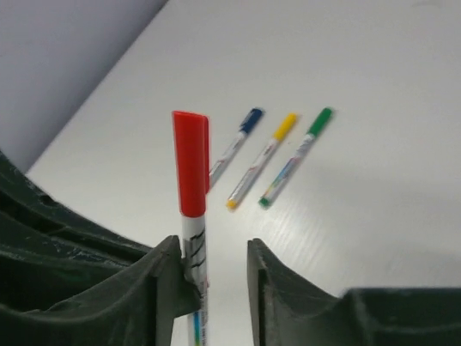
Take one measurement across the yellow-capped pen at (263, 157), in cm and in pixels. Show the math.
Actual size: about 14.3 cm
Opposite edges: (228, 208), (295, 113)
Size in pixels = sqrt((295 - 228)^2 + (208 - 113)^2) = 116 px
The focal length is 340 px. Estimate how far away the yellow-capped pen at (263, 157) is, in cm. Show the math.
Depth = focal length * actual size / size in pixels = 340 * 14.3 / 116 = 41.9 cm
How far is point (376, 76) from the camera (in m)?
0.402
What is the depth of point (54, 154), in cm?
59.2
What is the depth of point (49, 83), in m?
0.632
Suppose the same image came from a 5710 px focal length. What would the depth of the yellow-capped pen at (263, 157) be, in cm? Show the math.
Depth = focal length * actual size / size in pixels = 5710 * 14.3 / 116 = 703.9 cm
